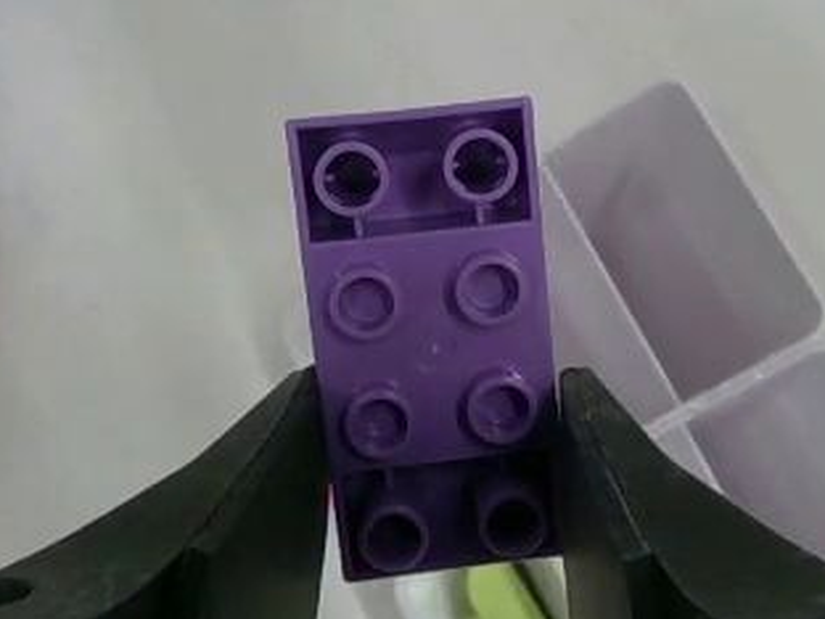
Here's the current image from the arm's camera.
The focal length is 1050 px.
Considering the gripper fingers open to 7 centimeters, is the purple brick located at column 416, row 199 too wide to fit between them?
No

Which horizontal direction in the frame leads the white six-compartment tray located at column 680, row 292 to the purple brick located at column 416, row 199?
Left

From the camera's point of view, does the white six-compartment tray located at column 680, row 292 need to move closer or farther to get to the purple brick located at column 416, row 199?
Closer

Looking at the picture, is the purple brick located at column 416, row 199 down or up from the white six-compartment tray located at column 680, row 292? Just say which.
Up

